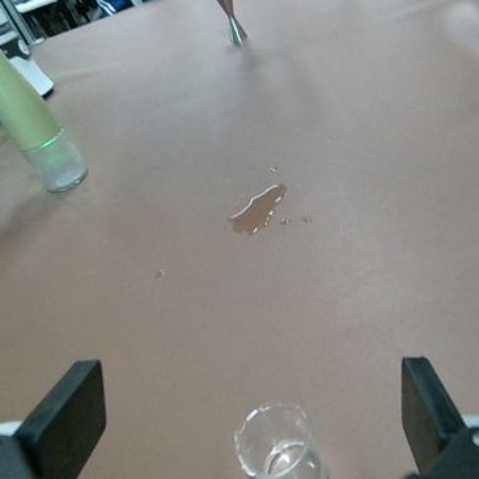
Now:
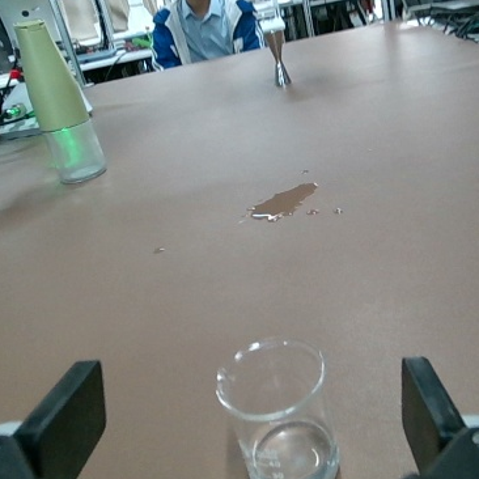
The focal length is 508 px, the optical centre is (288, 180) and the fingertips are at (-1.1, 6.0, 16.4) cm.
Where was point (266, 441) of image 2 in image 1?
[271, 468]
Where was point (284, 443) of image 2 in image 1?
[286, 466]
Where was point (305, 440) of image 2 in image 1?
[303, 460]
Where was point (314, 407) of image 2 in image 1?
[308, 434]
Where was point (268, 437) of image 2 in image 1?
[272, 464]
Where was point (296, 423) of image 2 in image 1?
[294, 446]
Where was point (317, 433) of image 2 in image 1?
[312, 454]
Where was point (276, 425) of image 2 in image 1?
[277, 453]
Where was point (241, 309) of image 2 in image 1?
[241, 335]
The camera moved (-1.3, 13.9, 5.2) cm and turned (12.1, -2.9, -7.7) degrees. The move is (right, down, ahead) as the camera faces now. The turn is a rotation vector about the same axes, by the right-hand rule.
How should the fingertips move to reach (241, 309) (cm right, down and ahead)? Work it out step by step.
Same point in image 1: (241, 335)
Lens distortion: small
Without the rotation = (241, 335) rotated by (-12.1, 2.9, 7.7) degrees = (234, 454)
Shift in y = 454 - 309 = 145 px
Pixels from centre = 454 - 180 = 274 px
Depth = (focal length * move down - pixels from centre * move ahead) / shift = (508 * 13.9 - 274 * 5.2) / 145 = (7061.2 - 1424.8) / 145 = 5636.4 / 145 = 38.9 cm
Right of the camera = (x - centre x) * depth / focal length = (241 - 288) * 38.9 / 508 = -3.6 cm
Down from the camera = (y - centre y) * depth / focal length = (309 - 180) * 38.9 / 508 = 9.9 cm
Offset = (right, down, depth) - fingertips = (-3.6, 9.9, 38.9) - (-1.1, 6.0, 16.4) = (-2.5, 3.9, 22.5) cm
Would closing now pinch that exact spot? no
